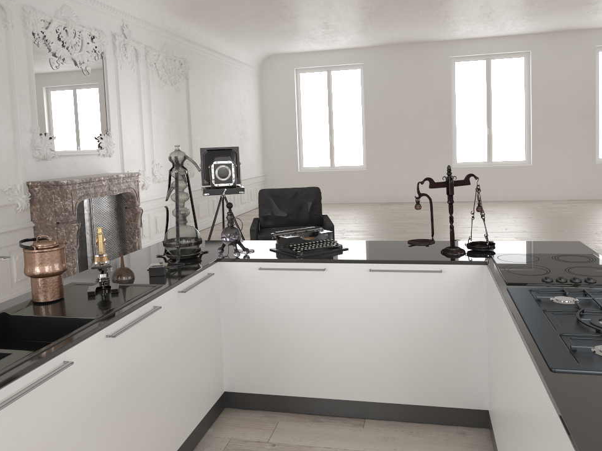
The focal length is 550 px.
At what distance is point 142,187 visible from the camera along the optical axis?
8068mm

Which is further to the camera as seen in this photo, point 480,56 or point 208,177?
point 480,56

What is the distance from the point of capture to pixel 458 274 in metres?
2.86

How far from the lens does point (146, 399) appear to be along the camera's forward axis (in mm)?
2367

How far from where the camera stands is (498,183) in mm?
12960

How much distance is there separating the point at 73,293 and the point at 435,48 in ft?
39.4

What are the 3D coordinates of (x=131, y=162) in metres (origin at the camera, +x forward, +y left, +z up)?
(7.75, 2.43, 0.90)

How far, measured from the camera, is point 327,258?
9.92 ft

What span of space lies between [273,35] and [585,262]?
31.6 feet

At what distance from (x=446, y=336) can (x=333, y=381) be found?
0.67 meters

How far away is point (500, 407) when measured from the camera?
2407mm

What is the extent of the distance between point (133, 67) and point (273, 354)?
5.95 meters

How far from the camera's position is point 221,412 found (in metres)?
3.23

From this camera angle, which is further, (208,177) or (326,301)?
(208,177)

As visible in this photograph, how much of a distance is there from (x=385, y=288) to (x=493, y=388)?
2.28 feet

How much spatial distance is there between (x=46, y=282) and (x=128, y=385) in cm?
58

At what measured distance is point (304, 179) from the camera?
45.9 feet

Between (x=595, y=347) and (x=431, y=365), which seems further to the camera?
(x=431, y=365)

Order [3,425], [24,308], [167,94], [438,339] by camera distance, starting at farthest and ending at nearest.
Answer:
[167,94] > [438,339] > [24,308] > [3,425]

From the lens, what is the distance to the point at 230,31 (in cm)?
1061

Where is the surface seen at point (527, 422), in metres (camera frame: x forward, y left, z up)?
(1.73, -0.69, -0.60)

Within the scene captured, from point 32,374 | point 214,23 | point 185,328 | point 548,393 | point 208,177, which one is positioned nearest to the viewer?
point 548,393

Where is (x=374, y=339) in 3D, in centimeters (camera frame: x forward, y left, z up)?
(301, -40, -61)
